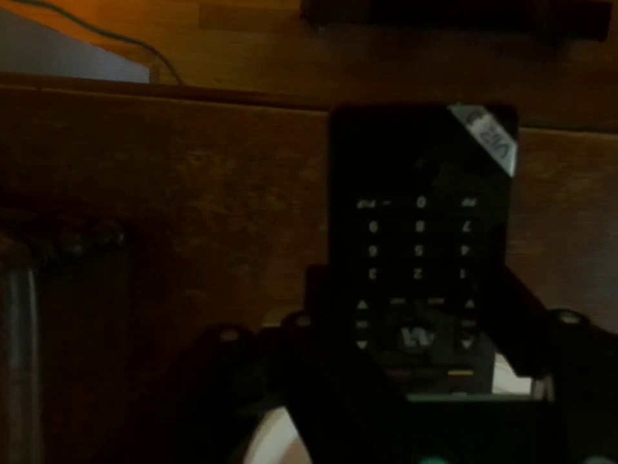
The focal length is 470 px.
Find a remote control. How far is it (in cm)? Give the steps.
Location: (424, 156)
Edge pixels: (329, 247), (504, 250)
Span in the image = √((504 − 329)² + (250 − 247)²) = 175 px
Actual span ≈ 5.4 cm
Depth = focal length × actual span / span in the image = 470 × 5.4 / 175 = 14.5 cm
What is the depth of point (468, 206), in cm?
14.2
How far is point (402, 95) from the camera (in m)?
1.159
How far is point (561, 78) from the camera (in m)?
1.116
